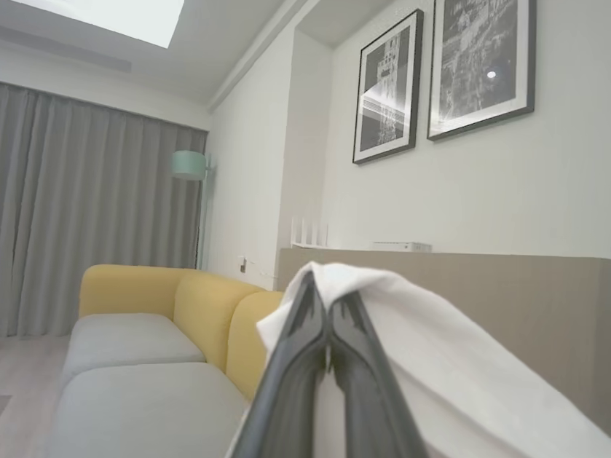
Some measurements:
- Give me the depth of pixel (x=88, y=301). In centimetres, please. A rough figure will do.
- 252 cm
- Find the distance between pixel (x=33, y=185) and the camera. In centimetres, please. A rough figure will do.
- 308 cm
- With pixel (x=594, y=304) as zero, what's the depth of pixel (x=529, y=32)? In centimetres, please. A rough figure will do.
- 43 cm
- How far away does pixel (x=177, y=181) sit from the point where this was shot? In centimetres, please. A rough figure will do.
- 365 cm
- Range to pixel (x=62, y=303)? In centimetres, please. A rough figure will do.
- 309 cm
